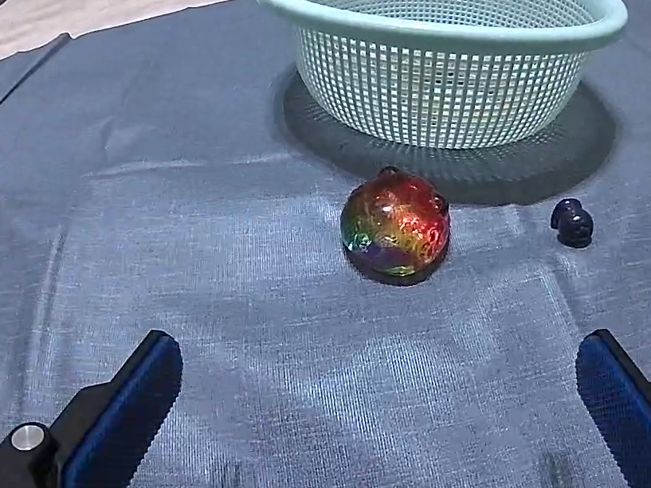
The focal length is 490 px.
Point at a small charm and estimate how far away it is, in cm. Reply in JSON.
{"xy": [574, 222], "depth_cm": 18.8}
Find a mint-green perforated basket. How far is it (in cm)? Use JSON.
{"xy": [424, 43], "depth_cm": 18.8}
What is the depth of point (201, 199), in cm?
22.2
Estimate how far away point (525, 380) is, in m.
0.148
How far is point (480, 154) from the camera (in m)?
0.242
